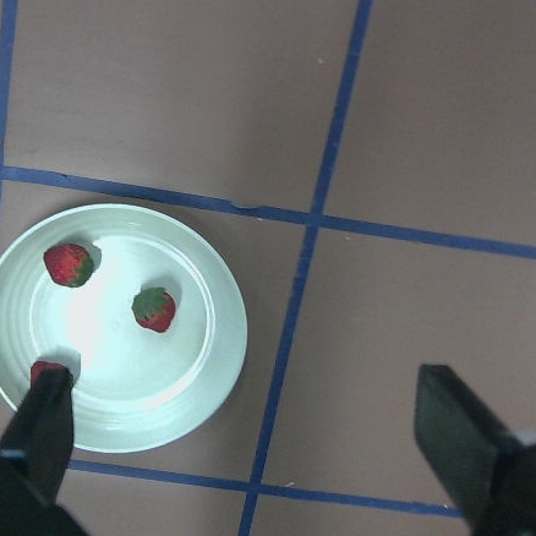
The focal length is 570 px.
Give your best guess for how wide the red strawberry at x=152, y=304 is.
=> About 3.1 cm.
